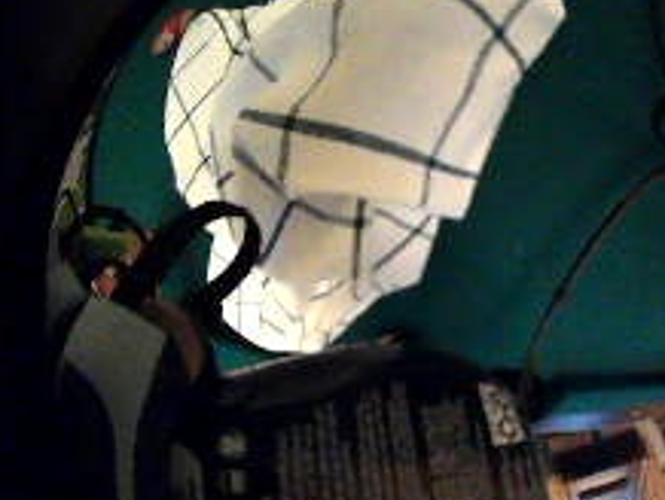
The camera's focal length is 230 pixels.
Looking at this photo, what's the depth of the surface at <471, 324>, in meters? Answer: Roughly 0.186 meters.
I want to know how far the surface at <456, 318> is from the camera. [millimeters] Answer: That's 192 millimeters.
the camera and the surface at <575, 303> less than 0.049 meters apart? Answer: No.
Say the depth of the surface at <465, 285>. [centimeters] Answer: It's roughly 17.1 centimeters from the lens.
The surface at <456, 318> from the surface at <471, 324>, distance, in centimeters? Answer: About 1.7 centimeters apart.
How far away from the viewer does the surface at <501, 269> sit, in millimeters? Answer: Close to 149 millimeters.
